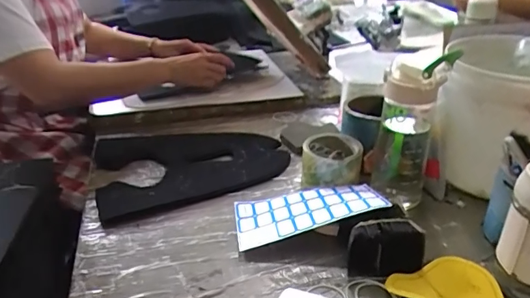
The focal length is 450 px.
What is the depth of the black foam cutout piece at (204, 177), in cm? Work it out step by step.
Edge pixels: (97, 166), (290, 154)
Real size ≈ 33.7 cm
Size in the image = √((290 - 97)² + (166 - 154)²) = 193 px
Depth = focal length × real size / size in the image = 450 × 33.7 / 193 = 78.6 cm
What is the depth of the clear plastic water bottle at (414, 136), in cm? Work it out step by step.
Edge pixels: (440, 47), (400, 204)
Real size ≈ 22.9 cm
Size in the image = √((440 - 400)² + (204 - 47)²) = 162 px
Depth = focal length × real size / size in the image = 450 × 22.9 / 162 = 63.6 cm
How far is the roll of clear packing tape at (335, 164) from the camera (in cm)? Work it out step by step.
Edge pixels: (301, 160), (362, 160)
Real size ≈ 9.8 cm
Size in the image = 362 - 301 = 61 px
Depth = focal length × real size / size in the image = 450 × 9.8 / 61 = 72.3 cm
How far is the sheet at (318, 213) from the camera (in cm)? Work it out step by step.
Edge pixels: (236, 228), (389, 200)
Real size ≈ 21.7 cm
Size in the image = √((389 - 236)² + (228 - 200)²) = 156 px
Depth = focal length × real size / size in the image = 450 × 21.7 / 156 = 62.6 cm
